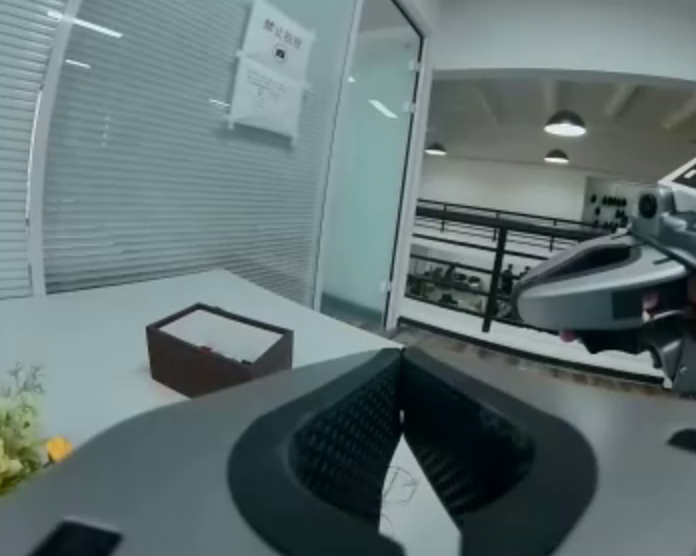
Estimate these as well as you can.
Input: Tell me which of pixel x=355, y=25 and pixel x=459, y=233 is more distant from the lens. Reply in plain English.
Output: Pixel x=459, y=233 is more distant.
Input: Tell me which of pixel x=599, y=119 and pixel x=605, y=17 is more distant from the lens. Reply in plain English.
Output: Pixel x=599, y=119 is more distant.
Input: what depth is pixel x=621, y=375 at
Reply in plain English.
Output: About 1.88 m from the camera.
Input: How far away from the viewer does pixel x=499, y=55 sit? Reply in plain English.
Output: About 1.80 m.
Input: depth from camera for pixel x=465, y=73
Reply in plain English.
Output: Depth: 2.04 m.
